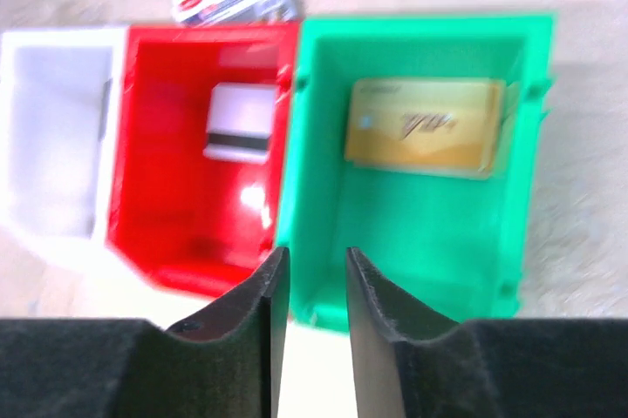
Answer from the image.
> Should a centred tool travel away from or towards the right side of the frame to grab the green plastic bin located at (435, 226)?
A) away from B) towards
B
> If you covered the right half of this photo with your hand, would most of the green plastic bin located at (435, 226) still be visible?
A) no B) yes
A
